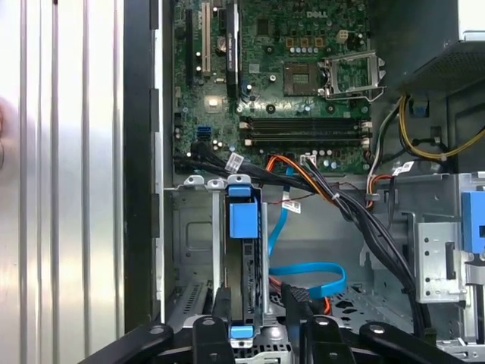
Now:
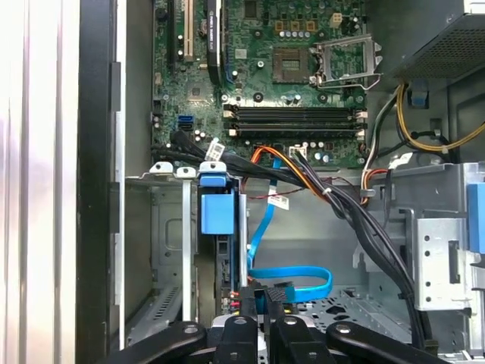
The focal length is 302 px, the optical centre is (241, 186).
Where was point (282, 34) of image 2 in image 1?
[292, 50]
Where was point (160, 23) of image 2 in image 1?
[179, 40]
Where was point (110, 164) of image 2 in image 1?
[151, 178]
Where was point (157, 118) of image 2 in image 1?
[178, 129]
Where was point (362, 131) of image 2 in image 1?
[367, 140]
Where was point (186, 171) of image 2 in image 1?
[215, 183]
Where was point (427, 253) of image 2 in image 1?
[426, 253]
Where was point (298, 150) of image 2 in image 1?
[308, 158]
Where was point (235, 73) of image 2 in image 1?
[249, 87]
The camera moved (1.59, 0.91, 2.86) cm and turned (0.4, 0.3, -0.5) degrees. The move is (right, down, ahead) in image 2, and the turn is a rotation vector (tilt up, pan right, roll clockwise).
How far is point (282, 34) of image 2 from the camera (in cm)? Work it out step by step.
Match in image 1: (292, 50)
Lens distortion: small
With the camera's turn undone = (292, 50) rotated by (-0.4, -0.3, 0.5) degrees = (291, 53)
Parallax in y = 53 - 34 = 19 px
Pixels from centre = 53 - 186 = -133 px
Depth = (focal length × move down - pixels from centre × move ahead) / parallax = (302 × 0.91 - (-133) × 2.86) / 19 = (274.82 - (-380.38)) / 19 = 655.2 / 19 = 34.5 cm
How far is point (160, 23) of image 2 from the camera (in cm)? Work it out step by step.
Match in image 1: (179, 40)
Lens distortion: small
With the camera's turn undone = (179, 40) rotated by (-0.4, -0.3, 0.5) degrees = (179, 42)
Parallax in x = 179 - 160 = 19 px
Pixels from centre = 179 - 241 = -62 px
Depth = (focal length × move right - pixels from centre × move ahead) / parallax = (302 × 1.59 - (-62) × 2.86) / 19 = (480.18 - (-177.32)) / 19 = 657.5 / 19 = 34.6 cm
